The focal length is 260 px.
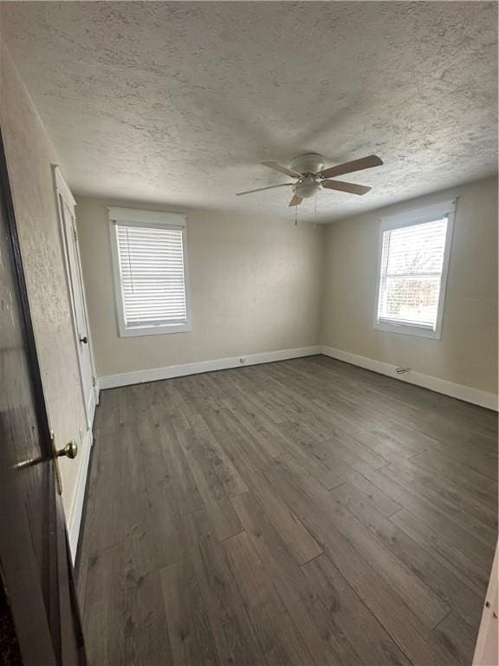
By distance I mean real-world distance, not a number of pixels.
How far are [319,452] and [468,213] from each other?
10.4 feet

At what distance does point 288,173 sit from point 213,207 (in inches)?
81.3

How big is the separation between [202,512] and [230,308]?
3135 mm

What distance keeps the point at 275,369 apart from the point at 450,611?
3374 mm

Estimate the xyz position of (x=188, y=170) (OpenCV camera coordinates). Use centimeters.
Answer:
(-59, -158, 254)

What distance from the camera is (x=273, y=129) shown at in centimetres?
187

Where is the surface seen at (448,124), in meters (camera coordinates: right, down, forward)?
(1.40, -1.47, 1.85)

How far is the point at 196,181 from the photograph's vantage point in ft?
9.27

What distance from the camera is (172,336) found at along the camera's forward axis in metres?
4.02

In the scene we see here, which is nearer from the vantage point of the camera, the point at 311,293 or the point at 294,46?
the point at 294,46

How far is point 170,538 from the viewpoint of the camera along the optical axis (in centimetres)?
151

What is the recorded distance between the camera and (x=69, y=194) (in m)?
2.65

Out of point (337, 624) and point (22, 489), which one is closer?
point (22, 489)

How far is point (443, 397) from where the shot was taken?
3309 millimetres

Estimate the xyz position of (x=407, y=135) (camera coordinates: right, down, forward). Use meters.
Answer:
(1.20, -1.50, 1.99)

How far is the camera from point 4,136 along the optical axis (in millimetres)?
1121

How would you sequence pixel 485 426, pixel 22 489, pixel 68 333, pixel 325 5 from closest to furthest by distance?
pixel 22 489 < pixel 325 5 < pixel 68 333 < pixel 485 426

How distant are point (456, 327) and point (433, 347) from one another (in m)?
0.38

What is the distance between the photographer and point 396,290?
3896 mm

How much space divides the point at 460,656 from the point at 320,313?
4.64 meters

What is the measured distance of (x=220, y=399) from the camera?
10.9ft

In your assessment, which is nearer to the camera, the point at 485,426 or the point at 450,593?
the point at 450,593

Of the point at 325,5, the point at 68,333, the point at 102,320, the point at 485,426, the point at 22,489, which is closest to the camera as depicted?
the point at 22,489
